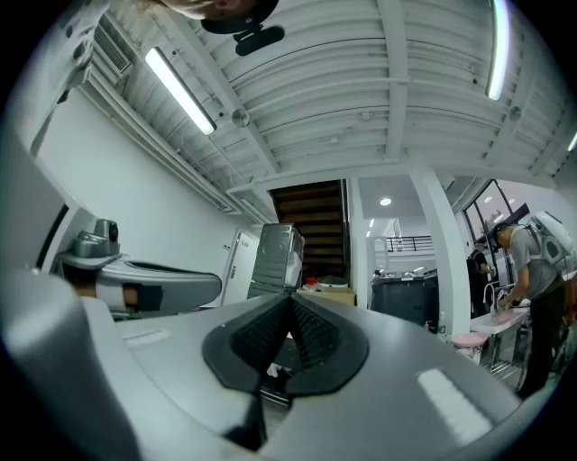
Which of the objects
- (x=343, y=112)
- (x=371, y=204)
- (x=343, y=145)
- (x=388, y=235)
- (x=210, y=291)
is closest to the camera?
(x=210, y=291)

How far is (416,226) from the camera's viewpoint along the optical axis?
16.105 ft

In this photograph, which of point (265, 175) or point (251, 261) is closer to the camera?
point (265, 175)

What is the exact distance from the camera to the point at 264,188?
2.199 metres

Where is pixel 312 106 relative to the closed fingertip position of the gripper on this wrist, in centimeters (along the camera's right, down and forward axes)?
(22.8, -134.7, 106.0)

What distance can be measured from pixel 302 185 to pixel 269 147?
84.4 centimetres

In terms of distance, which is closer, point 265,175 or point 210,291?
point 210,291

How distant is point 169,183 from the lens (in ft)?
6.046

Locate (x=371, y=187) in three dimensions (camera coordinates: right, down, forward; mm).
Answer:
(2655, -1293, 4024)

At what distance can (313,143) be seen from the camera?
1.605 m

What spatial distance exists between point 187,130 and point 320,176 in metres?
2.097

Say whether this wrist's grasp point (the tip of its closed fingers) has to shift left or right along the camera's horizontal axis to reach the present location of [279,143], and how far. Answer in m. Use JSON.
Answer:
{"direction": "left", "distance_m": 0.153}

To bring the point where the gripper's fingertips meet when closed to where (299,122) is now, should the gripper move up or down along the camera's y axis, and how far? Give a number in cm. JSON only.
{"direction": "up", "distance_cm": 127.2}

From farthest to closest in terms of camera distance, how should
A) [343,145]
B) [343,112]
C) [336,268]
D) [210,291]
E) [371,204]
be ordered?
[371,204]
[336,268]
[343,145]
[343,112]
[210,291]

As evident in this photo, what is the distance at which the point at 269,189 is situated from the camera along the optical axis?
2212 millimetres

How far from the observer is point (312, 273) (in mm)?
3141

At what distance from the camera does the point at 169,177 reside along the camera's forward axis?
1.830 meters

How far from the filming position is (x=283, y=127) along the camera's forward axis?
1431mm

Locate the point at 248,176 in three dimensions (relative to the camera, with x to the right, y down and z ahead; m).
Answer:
(-0.783, -0.915, 2.297)

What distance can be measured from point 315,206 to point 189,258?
8.319 ft

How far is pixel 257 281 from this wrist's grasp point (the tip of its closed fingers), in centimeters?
169.0

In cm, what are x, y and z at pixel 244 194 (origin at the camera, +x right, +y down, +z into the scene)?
(-97.2, -65.7, 267.6)

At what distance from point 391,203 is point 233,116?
18.392ft

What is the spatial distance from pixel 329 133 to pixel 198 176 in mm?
2076

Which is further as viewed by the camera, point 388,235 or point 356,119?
point 388,235

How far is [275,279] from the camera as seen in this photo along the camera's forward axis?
1542mm

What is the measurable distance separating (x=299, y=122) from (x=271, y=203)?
4.884ft
